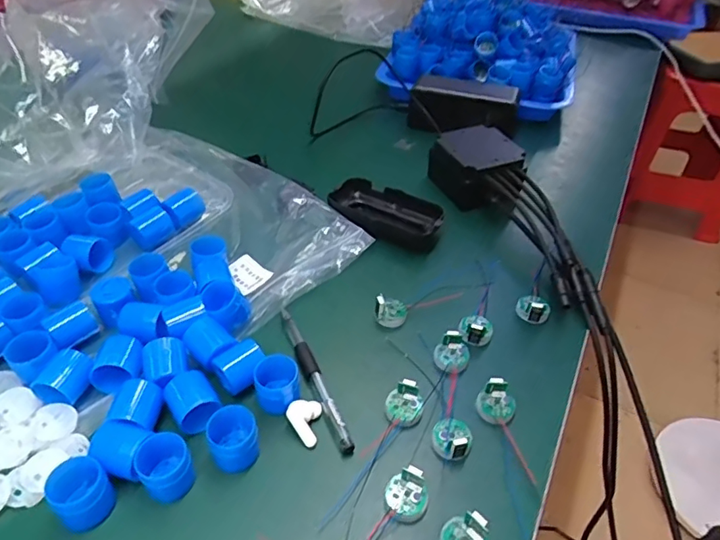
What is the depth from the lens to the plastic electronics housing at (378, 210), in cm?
50.1
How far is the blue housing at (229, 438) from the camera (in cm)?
32.4
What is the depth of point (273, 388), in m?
0.34
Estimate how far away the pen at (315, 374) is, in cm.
37.3
